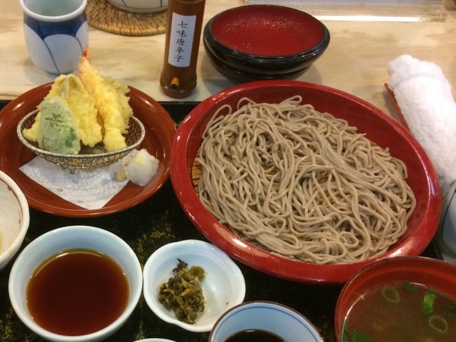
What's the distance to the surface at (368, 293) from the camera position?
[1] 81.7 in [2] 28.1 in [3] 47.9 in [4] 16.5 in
4

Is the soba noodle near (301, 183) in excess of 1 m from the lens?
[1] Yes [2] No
2

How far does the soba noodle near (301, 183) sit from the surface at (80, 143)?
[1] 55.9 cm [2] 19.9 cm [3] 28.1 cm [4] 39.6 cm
2

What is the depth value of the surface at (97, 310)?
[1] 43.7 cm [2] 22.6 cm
1

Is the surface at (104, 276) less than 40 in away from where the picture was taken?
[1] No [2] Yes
2

